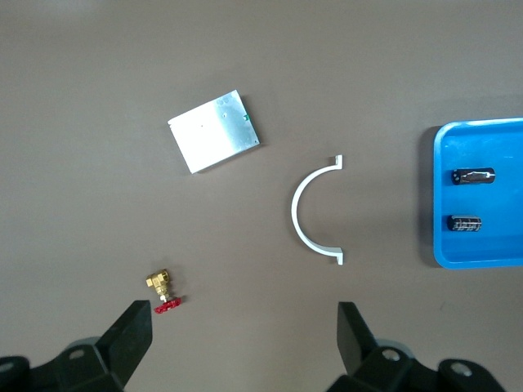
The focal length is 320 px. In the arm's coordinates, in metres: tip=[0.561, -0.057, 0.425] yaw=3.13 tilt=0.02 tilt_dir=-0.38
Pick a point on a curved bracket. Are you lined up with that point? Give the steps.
Curved bracket: pixel (328, 251)
Going straight down, the gripper lands at: (262, 213)
Error right in the picture ≈ 0.119 m
Error up in the picture ≈ -0.069 m
Picture right, in the arm's axes = (cos(yaw), sin(yaw)) = (cos(3.13), sin(3.13)) = (-1.000, 0.012)
Picture up, in the arm's axes = (-sin(yaw), cos(yaw)) = (-0.012, -1.000)
Move = error right · picture right + error up · picture up = 0.119 · (-1.000, 0.012) + (-0.069) · (-0.012, -1.000) = (-0.118, 0.070) m
Target = tip + move = (0.561, -0.057) + (-0.118, 0.070) = (0.443, 0.013) m
Distance to move = √((-0.118)² + 0.070²) = 0.137 m
Lined up (within 0.02 m)? 0.137 ≥ 0.02, so no
